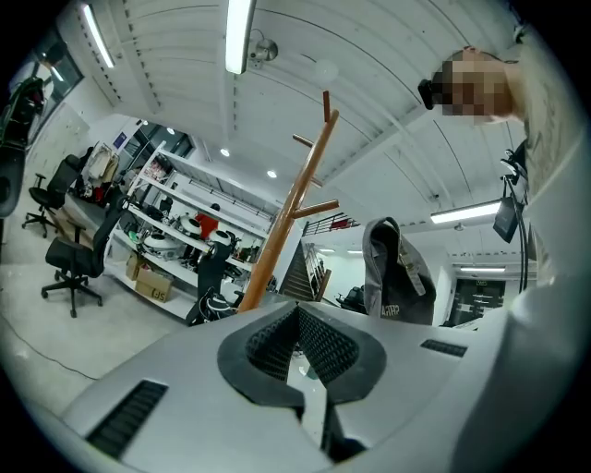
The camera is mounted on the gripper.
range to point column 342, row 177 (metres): 1.99
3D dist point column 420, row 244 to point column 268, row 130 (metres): 4.19
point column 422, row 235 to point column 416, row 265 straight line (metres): 3.31
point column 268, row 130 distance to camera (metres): 1.84
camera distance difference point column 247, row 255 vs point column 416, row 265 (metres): 1.67
